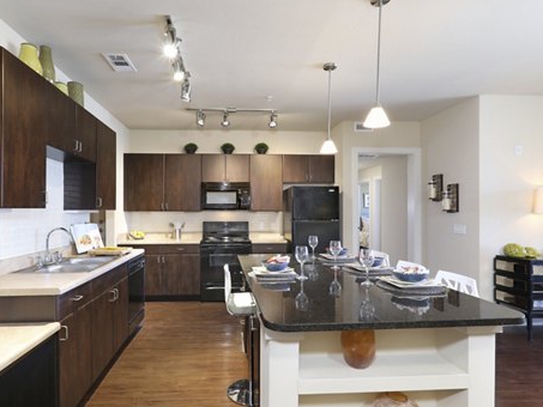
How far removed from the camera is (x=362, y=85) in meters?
3.79

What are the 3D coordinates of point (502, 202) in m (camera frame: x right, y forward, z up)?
(2.61, 4.22, 0.00)

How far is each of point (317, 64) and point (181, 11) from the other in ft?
4.41

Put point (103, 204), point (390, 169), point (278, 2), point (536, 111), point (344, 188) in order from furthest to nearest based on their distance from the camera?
1. point (390, 169)
2. point (344, 188)
3. point (536, 111)
4. point (103, 204)
5. point (278, 2)

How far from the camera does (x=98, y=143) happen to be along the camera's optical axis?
3253 millimetres

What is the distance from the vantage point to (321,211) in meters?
5.04

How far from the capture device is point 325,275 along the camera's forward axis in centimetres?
238

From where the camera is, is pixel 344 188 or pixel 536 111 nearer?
pixel 536 111

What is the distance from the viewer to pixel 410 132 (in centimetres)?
541

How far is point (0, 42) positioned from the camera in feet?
7.51

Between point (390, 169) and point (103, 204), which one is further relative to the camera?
point (390, 169)

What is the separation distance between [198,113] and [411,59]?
8.05ft

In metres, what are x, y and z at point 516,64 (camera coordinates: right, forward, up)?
(2.19, 3.39, 1.25)

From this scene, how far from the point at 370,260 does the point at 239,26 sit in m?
1.87

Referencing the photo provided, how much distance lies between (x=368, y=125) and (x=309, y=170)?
9.77ft

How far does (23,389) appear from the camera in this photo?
1786 mm

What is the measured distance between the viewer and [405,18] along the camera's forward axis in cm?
254

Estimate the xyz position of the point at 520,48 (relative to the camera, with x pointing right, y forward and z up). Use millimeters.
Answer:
(2026, 3093, 1267)

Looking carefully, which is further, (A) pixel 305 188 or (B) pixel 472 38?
(A) pixel 305 188

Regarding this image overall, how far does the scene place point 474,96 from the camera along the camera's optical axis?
14.0ft

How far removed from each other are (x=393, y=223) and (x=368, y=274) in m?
4.73

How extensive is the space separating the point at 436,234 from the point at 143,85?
4.17 meters

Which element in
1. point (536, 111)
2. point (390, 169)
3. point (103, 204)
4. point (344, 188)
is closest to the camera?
point (103, 204)
